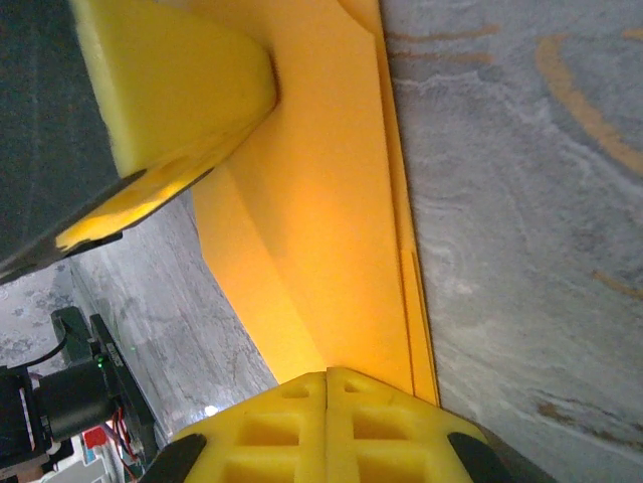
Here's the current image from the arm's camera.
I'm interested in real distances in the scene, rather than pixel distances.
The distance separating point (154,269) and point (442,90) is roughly 0.196m.
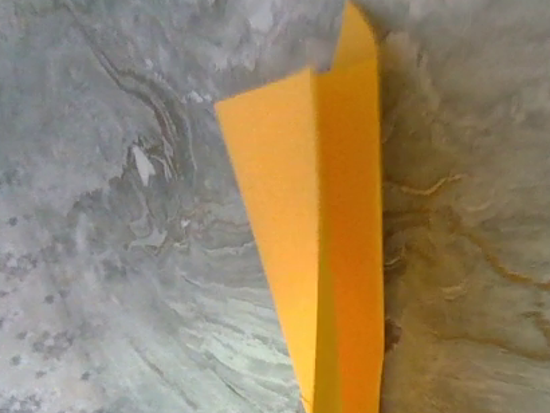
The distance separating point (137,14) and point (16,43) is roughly 0.216m.
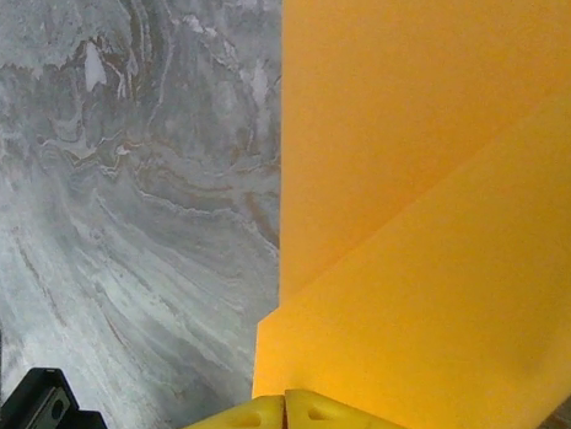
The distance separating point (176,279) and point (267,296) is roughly 0.050m.
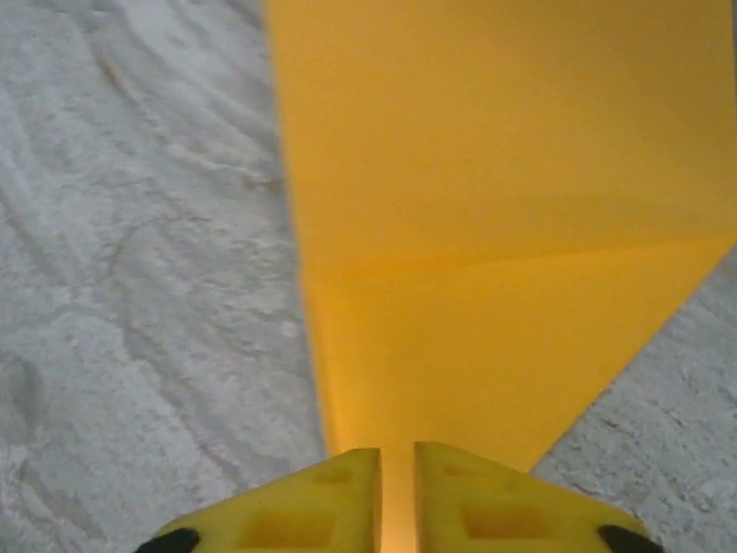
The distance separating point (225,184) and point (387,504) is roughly 0.095m.
